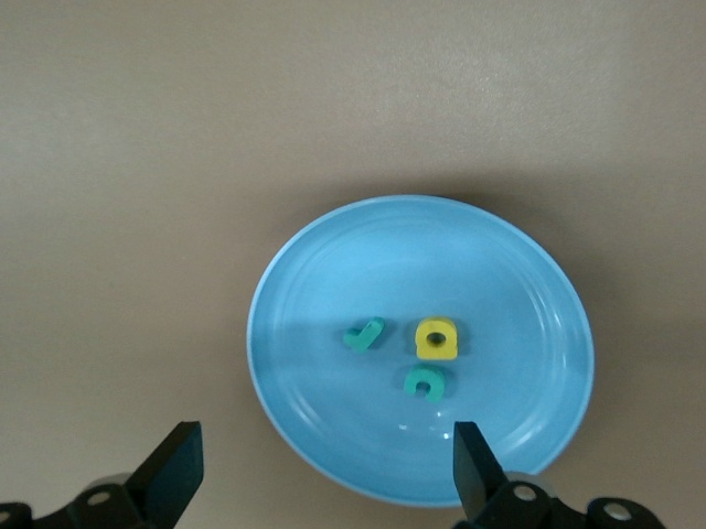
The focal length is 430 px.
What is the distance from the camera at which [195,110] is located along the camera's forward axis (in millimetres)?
252

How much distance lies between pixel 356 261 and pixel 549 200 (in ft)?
0.36

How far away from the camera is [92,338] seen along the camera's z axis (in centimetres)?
31.8

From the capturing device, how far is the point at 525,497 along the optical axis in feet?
0.33

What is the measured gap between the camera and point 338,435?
11.11 inches

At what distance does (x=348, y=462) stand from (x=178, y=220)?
192mm

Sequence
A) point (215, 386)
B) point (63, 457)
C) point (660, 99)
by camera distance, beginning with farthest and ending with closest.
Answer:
point (63, 457) > point (215, 386) > point (660, 99)

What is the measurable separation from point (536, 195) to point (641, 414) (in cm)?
14.5

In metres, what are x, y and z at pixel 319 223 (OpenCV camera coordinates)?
(-0.020, -0.025, 0.228)

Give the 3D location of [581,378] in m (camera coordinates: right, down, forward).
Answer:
(0.121, 0.059, 0.227)

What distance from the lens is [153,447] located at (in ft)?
1.10

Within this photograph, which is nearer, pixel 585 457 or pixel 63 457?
pixel 585 457

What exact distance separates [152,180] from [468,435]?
0.24 metres

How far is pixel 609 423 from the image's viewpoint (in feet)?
0.83

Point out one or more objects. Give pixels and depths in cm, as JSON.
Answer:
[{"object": "blue plate", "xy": [330, 276], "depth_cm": 25.6}]

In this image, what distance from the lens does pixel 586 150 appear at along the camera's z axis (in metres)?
0.22

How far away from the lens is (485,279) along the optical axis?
237 mm

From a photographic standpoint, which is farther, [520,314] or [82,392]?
[82,392]
